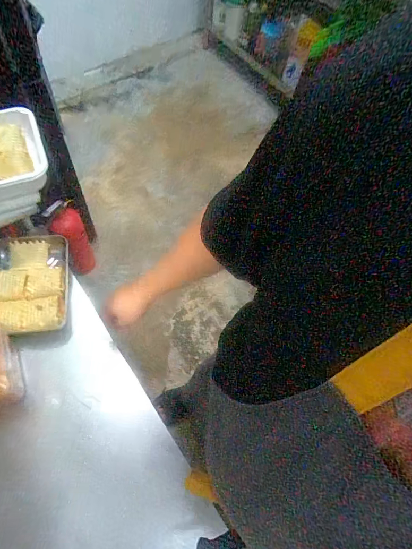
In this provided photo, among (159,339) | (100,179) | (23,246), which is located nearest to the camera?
(23,246)

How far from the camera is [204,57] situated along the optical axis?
1975 millimetres

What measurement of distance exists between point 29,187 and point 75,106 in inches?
55.93

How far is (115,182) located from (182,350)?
955mm

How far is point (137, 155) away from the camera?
1.81 meters

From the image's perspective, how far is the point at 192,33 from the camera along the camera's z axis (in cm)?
195.7

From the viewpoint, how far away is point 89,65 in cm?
190.7

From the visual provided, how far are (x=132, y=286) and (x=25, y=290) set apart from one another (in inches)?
33.86

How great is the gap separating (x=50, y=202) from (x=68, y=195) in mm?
75

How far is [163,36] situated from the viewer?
190.8 centimetres

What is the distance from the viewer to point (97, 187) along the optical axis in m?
1.62

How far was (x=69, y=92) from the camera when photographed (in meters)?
1.85

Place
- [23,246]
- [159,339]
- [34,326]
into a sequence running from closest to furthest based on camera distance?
[34,326], [23,246], [159,339]

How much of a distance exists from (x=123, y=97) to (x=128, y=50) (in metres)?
0.28

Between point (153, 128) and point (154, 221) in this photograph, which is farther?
point (153, 128)

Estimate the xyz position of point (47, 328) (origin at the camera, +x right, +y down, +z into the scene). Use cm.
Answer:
(-34.1, 11.7, 63.8)

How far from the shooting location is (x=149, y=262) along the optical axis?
161.0 cm

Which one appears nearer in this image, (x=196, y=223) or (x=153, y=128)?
(x=196, y=223)

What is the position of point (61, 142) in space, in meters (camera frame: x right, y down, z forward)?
(-0.502, -0.444, 1.091)

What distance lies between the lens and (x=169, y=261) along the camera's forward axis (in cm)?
164.8

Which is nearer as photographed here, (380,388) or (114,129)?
(380,388)

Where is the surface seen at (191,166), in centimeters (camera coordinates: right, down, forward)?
(-9.9, -57.2, 181.3)

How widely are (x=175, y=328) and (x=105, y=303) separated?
341mm
